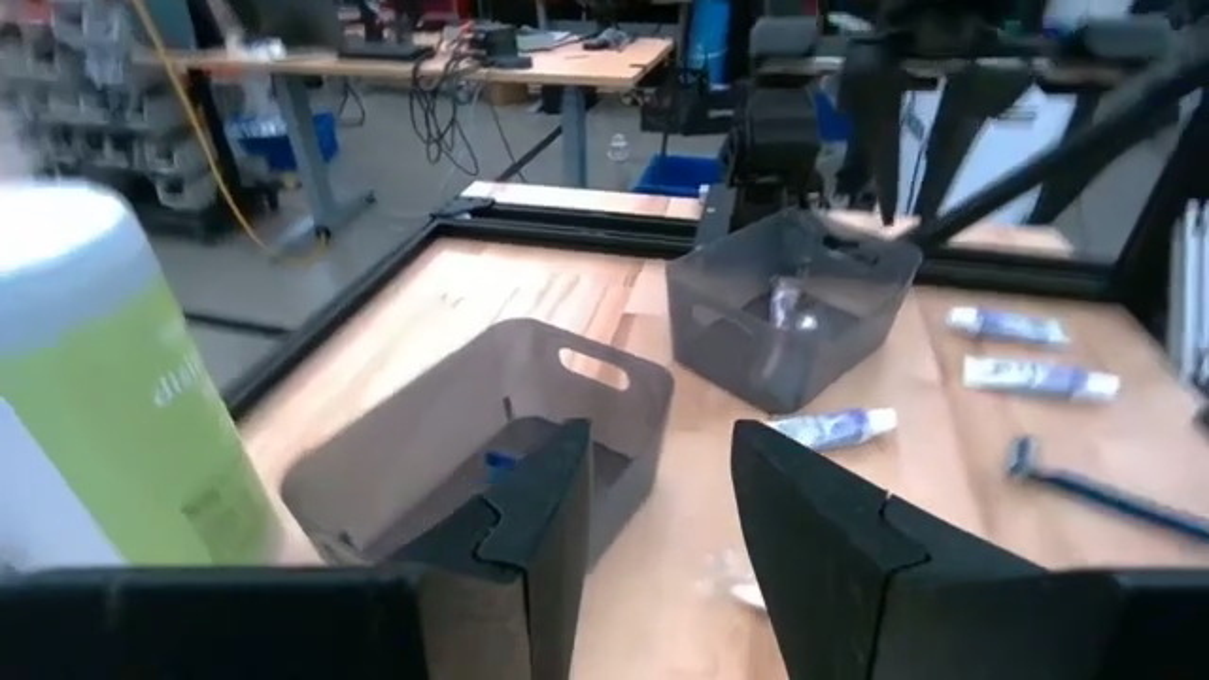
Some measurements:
(1) Is the grey bin near [775, 365] less than 100 millimetres wide from edge to edge? Return a boolean.
Solution: false
(2) What should the robot do to move the white cap near [883, 416] to where the grey bin near [775, 365] is? Give the distances along the camera's left/right, up/down and forward/back. No need to be exact.
Solution: left 75 millimetres; up 36 millimetres; forward 9 millimetres
